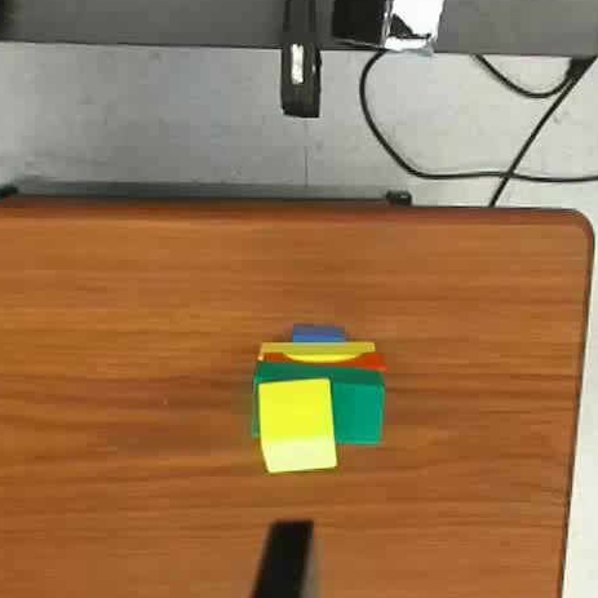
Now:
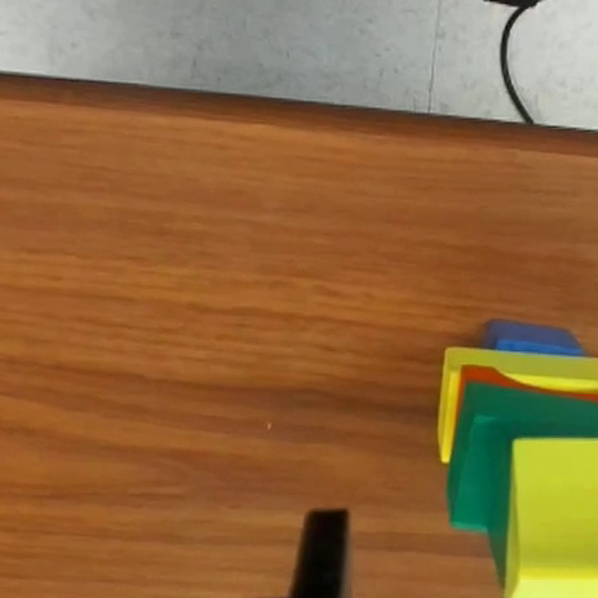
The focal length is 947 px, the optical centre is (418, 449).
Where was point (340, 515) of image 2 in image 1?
on the gripper
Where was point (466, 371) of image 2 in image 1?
[266, 356]
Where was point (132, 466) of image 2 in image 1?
[82, 435]
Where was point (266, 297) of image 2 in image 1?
[155, 322]
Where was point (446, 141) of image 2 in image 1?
[254, 220]
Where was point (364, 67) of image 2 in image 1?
[248, 116]
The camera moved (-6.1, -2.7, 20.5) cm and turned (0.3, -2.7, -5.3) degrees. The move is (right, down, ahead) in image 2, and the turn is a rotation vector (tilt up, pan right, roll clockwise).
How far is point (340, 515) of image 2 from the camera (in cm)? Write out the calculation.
Match in image 1: it moves with the camera, so can't triangulate
Estimated depth ~ 14.8 cm
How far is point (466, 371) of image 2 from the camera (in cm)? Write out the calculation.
Match in image 1: (266, 356)
Lens distortion: small
Without the rotation = (266, 356) rotated by (-0.3, 2.7, 5.3) degrees = (320, 350)
Parallax in x = 320 - 466 = -146 px
Pixels from centre = 320 - 418 = -98 px
Depth = (focal length * move right - pixels from centre * move ahead) / parallax = (947 * (-6.1) - (-98) * 20.5) / (-146) = (-5776.7 - (-2009)) / (-146) = -3767.7 / (-146) = 25.8 cm
